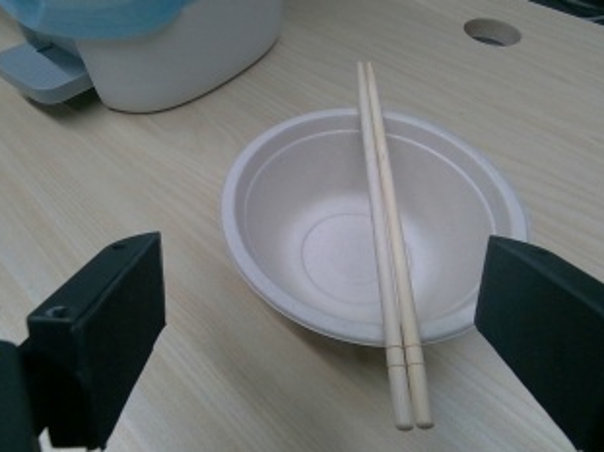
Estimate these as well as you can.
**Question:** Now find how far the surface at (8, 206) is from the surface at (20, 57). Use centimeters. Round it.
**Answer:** 11cm

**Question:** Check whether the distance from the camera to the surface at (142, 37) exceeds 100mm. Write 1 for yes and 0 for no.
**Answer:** 1

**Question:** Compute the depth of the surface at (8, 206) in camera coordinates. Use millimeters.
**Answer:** 230mm

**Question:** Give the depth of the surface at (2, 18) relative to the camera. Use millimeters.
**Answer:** 366mm

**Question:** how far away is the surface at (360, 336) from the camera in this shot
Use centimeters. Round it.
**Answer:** 15cm

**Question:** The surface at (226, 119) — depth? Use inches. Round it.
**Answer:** 11in

